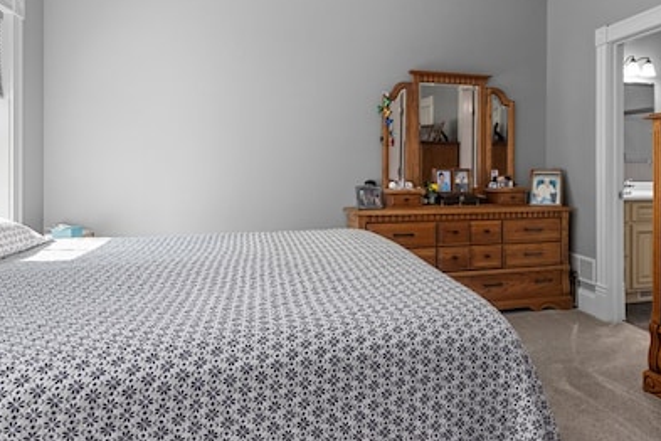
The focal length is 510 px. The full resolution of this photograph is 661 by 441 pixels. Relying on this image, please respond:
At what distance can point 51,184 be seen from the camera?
3.65 m

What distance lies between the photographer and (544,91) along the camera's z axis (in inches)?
160

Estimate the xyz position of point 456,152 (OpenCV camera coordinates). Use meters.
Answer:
(1.04, -0.56, 3.98)

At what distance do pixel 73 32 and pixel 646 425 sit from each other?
158 inches

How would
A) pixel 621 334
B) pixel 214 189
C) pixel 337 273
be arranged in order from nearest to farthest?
1. pixel 337 273
2. pixel 621 334
3. pixel 214 189

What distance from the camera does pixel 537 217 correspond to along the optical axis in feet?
12.3

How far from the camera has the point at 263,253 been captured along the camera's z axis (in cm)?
216

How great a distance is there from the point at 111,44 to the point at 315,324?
3.14 metres

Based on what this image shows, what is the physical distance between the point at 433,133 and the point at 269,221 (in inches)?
56.4

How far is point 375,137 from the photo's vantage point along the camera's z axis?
3.92 metres

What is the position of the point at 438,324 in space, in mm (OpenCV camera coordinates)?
(260, 242, 1198)

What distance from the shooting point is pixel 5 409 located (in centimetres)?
101

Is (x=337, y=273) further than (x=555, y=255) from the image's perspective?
No

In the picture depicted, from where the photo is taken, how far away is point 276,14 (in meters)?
3.71

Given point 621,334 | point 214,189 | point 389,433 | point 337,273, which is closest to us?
point 389,433

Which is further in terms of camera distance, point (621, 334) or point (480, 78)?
point (480, 78)

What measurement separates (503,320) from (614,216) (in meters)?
2.71

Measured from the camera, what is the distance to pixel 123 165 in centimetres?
370

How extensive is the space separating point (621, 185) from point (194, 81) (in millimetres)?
3149

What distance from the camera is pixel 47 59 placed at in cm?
355

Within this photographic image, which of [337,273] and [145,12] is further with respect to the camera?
[145,12]

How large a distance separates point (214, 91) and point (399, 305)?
2847 mm

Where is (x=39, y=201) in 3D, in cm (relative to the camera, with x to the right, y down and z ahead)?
(-184, -15, 360)
